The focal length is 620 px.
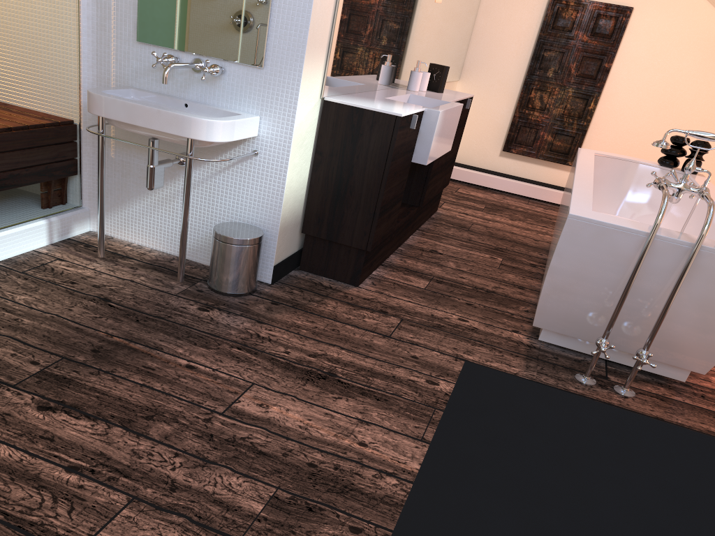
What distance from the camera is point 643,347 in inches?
95.6

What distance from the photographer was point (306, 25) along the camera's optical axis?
7.94 ft

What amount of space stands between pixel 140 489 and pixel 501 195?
4526mm

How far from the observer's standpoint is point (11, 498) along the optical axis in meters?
1.52

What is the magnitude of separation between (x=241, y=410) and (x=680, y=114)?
4.73 meters

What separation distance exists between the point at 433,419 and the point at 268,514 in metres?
0.72

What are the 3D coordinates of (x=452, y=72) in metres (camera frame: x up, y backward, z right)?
(1.84, -5.17, 0.79)

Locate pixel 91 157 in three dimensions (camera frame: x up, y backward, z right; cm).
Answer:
(65, -297, -128)

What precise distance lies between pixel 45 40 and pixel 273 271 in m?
1.34

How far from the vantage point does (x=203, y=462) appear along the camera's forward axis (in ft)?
5.73

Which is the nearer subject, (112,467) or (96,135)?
(112,467)

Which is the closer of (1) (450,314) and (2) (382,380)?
(2) (382,380)

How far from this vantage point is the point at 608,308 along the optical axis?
253 cm

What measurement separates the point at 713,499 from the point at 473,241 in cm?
346

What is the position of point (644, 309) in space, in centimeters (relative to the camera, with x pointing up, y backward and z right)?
(-7, -247, 115)

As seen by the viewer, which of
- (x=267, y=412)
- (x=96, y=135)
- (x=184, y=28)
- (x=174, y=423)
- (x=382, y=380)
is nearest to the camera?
(x=174, y=423)

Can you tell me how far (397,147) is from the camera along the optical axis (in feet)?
9.10

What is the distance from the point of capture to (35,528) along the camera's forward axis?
145 cm

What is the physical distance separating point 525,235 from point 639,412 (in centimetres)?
221

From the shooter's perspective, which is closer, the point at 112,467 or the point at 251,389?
the point at 112,467

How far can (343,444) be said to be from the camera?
1924mm

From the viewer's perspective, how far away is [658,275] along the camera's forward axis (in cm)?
236

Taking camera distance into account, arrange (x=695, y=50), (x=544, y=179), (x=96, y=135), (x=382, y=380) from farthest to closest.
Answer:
1. (x=544, y=179)
2. (x=695, y=50)
3. (x=96, y=135)
4. (x=382, y=380)
